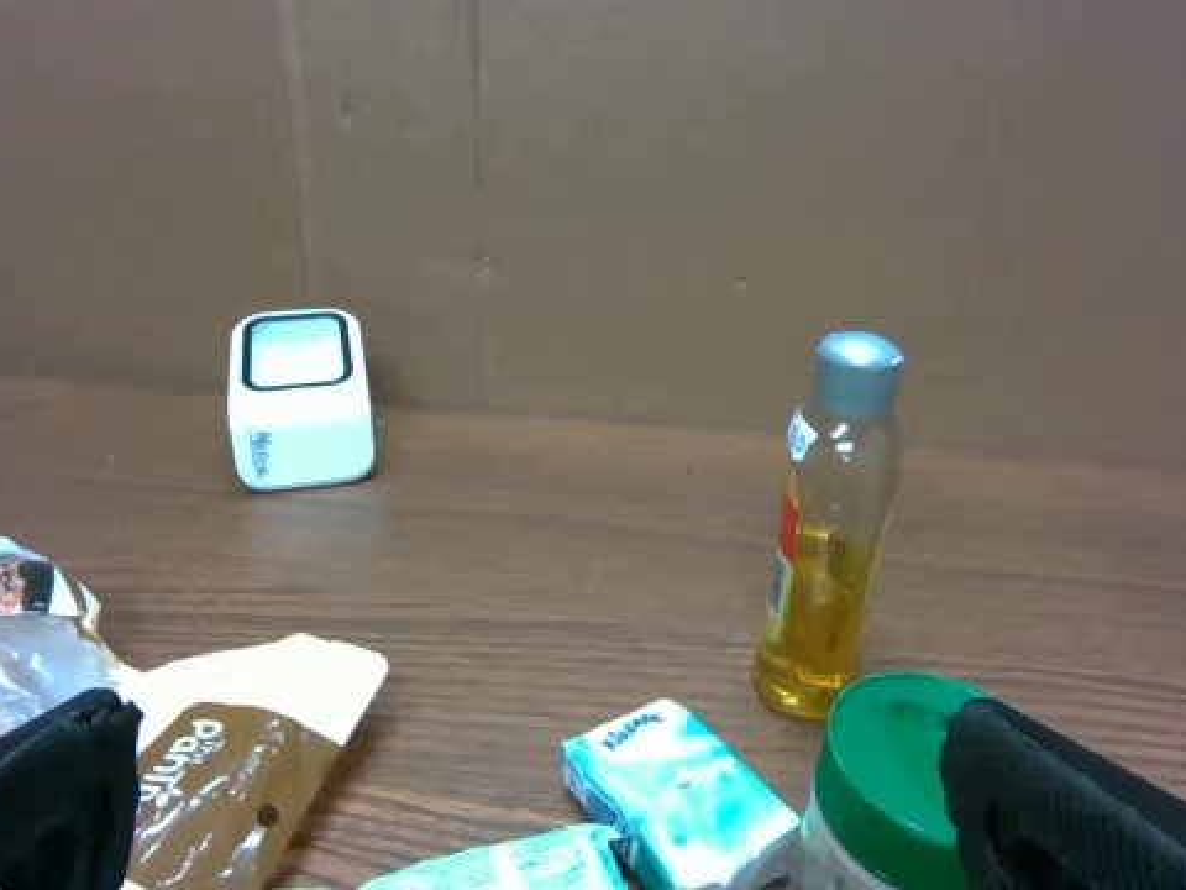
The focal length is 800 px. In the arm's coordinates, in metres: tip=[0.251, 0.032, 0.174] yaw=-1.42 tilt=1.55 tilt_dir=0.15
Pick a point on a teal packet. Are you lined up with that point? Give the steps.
Teal packet: pixel (658, 779)
Where the gripper would land if lowered straight down: below the picture
Error right in the picture ≈ 0.035 m
Error up in the picture ≈ 0.132 m
Picture right, in the arm's axes = (cos(yaw), sin(yaw)) = (cos(-1.42), sin(-1.42)) = (0.150, -0.989)
Picture up, in the arm's axes = (-sin(yaw), cos(yaw)) = (0.989, 0.150)
Move = error right × picture right + error up × picture up = 0.035 × (0.150, -0.989) + 0.132 × (0.989, 0.150) = (0.136, -0.015) m
Target = tip + move = (0.251, 0.032) + (0.136, -0.015) = (0.387, 0.017) m
Length of the move = √(0.136² + (-0.015)²) = 0.137 m
Lined up (within 0.02 m)? 0.137 ≥ 0.02, so no
